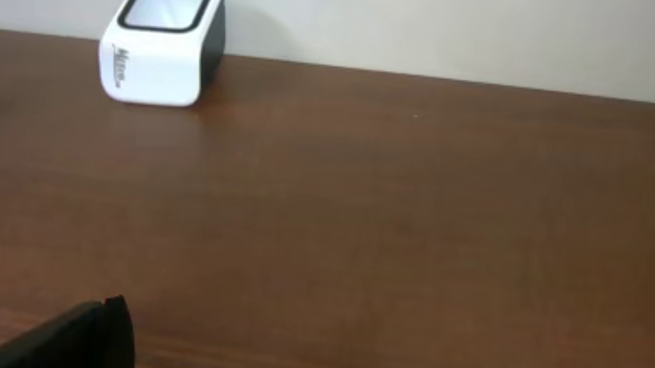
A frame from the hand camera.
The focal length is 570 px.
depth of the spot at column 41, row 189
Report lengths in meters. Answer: 0.430
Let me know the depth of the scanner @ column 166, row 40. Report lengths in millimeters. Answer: 513
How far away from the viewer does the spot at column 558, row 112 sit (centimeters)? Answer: 55.4
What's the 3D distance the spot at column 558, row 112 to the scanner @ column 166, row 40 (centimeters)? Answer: 38.4
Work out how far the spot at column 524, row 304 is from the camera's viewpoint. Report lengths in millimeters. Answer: 338
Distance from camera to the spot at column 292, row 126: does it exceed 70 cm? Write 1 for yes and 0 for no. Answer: 0
